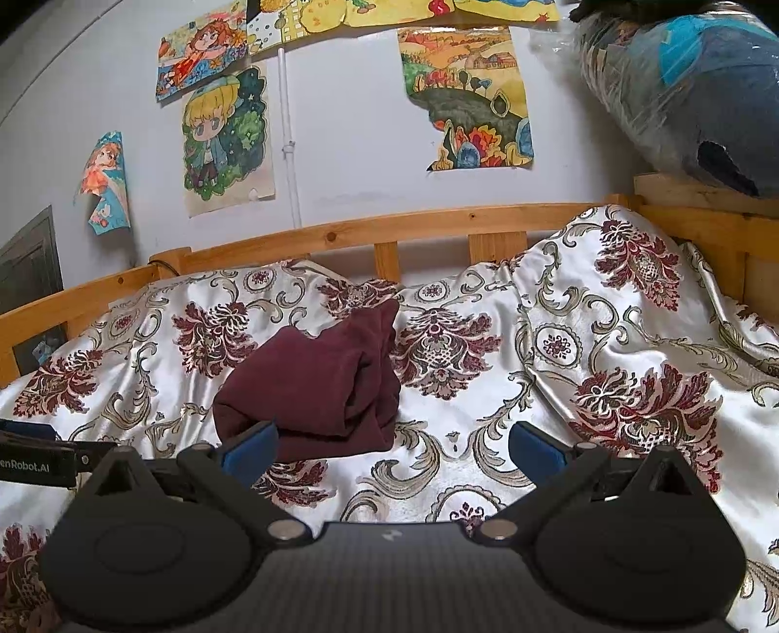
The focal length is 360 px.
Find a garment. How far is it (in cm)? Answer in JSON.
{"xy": [328, 390], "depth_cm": 32.7}
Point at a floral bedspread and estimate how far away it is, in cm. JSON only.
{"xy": [607, 335], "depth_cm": 37.4}
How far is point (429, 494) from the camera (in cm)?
26.8
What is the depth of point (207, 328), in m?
0.538
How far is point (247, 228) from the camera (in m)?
0.782
